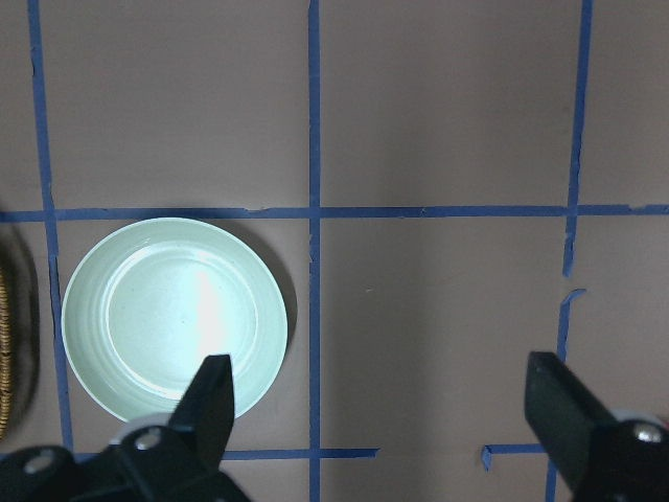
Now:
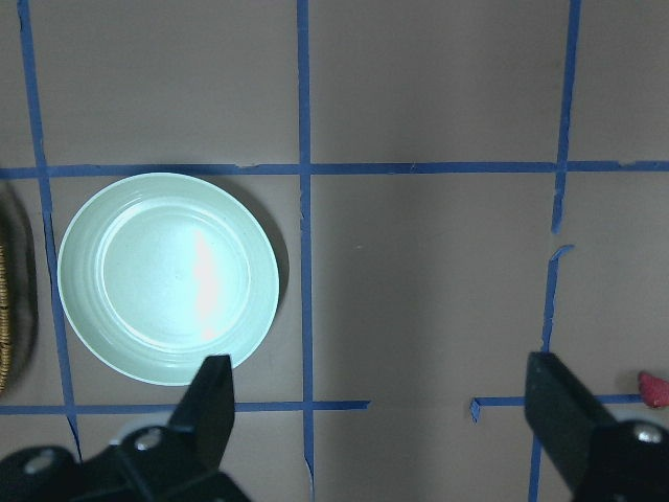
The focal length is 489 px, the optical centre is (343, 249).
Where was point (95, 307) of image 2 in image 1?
[99, 353]
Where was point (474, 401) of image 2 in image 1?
[485, 448]
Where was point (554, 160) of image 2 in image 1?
[564, 204]
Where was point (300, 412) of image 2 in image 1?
[306, 461]
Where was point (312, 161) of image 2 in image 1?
[321, 205]
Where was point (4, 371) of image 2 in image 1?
[3, 420]
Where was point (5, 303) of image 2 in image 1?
[7, 350]
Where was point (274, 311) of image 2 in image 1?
[282, 356]
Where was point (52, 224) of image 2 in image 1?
[58, 268]
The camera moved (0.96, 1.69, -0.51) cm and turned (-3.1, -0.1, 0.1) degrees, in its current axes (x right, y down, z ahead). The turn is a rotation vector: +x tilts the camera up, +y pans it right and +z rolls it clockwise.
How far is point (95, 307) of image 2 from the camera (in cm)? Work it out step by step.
Match in image 1: (99, 353)
Lens distortion: small
Without the rotation = (99, 353) rotated by (3.1, 0.1, -0.1) degrees = (103, 326)
Parallax in y = 326 - 307 = 19 px
Pixels from centre = 326 - 249 = 77 px
Depth = (focal length * move down - pixels from centre * move ahead) / parallax = (489 * 1.69 - 77 * (-0.51)) / 19 = (826.41 - (-39.27)) / 19 = 865.68 / 19 = 45.6 cm
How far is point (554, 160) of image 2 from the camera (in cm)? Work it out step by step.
Match in image 1: (564, 204)
Lens distortion: small
Without the rotation = (564, 204) rotated by (3.1, 0.1, -0.1) degrees = (566, 177)
Parallax in y = 177 - 160 = 17 px
Pixels from centre = 177 - 249 = -72 px
Depth = (focal length * move down - pixels from centre * move ahead) / parallax = (489 * 1.69 - (-72) * (-0.51)) / 17 = (826.41 - 36.72) / 17 = 789.69 / 17 = 46.5 cm
